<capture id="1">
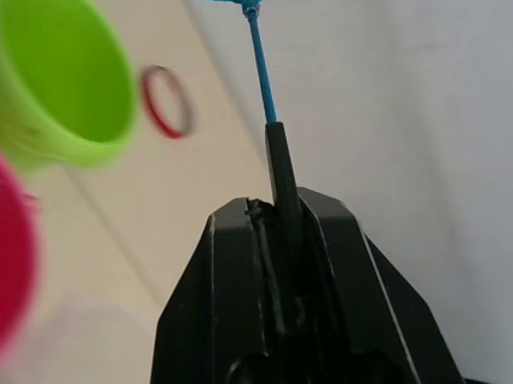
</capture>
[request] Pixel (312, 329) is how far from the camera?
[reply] Roughly 6.5 cm.
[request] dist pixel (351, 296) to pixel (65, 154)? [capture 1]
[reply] Roughly 22.1 cm.
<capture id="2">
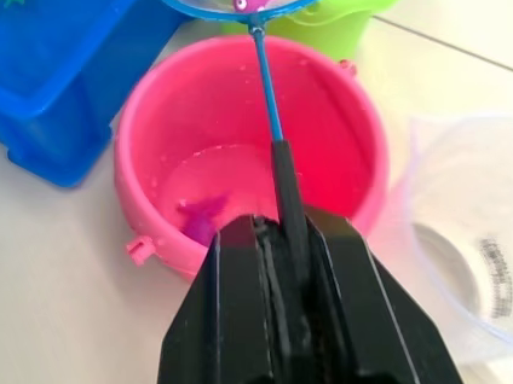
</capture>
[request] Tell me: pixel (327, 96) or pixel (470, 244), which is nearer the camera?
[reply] Pixel (327, 96).
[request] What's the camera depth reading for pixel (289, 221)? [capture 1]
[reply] Roughly 7.7 cm.
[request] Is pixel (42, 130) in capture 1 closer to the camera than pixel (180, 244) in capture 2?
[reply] No.
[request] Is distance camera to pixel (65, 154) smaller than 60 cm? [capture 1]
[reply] Yes.
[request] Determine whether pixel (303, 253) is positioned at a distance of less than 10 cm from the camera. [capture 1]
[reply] Yes.
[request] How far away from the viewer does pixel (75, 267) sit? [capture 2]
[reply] Roughly 26.2 cm.
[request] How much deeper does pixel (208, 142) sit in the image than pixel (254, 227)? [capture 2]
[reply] Roughly 18.2 cm.
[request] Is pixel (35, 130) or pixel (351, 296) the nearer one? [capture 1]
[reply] Pixel (351, 296).
